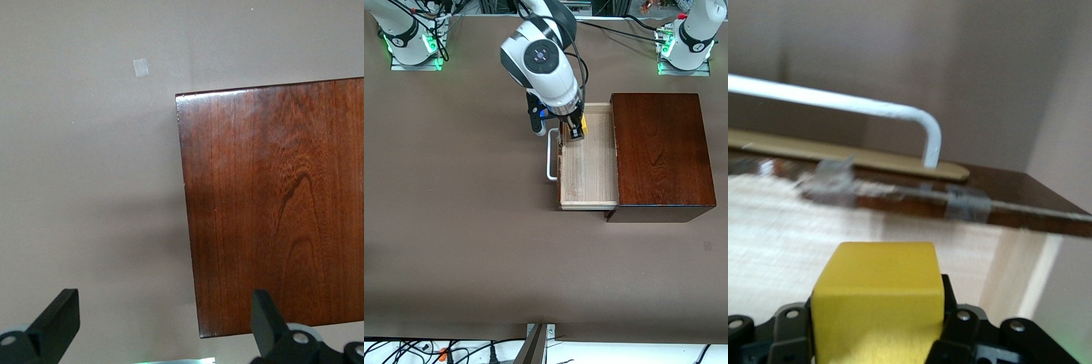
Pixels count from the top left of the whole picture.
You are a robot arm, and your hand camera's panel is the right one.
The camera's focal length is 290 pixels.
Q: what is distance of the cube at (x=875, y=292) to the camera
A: approx. 11.2 cm
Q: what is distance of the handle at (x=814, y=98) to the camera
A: approx. 18.1 cm
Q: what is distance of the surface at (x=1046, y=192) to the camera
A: approx. 21.0 cm
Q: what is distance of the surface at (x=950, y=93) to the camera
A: approx. 29.3 cm
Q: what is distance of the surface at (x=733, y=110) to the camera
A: approx. 28.8 cm
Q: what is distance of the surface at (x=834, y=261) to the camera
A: approx. 13.2 cm
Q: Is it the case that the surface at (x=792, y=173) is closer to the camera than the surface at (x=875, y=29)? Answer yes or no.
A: yes
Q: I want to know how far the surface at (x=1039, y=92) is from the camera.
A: approx. 29.6 cm
